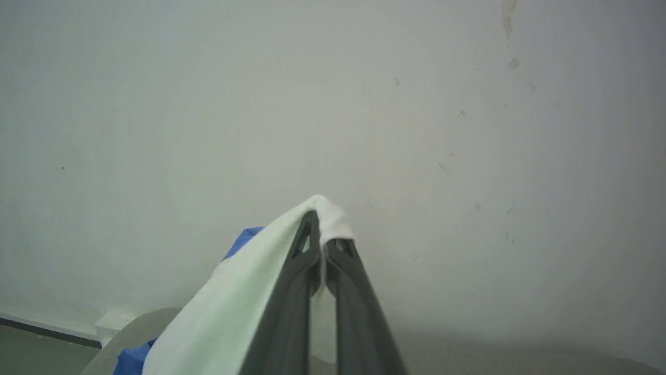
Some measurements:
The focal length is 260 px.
Is it the surface at (500, 344) or the surface at (69, 130) that's farther from the camera?
=> surface at (500, 344)
The surface at (213, 136) or the surface at (69, 196): which one is nearer the camera?
=> surface at (213, 136)
Say how far the surface at (213, 136) is from the surface at (69, 130). Give it in cm. Digits only.
=> 31.6
Is the surface at (396, 41) at less than 24 cm from the camera?
=> No
Any idea how far the surface at (274, 141) is from the surface at (396, 41) in cm? Digits only.
=> 26.5
What's the camera's distance to the surface at (356, 14) in cm? Digits only.
=> 40.2
What's the camera depth reading for the surface at (274, 141) in cm? Digits only.
=> 47.0
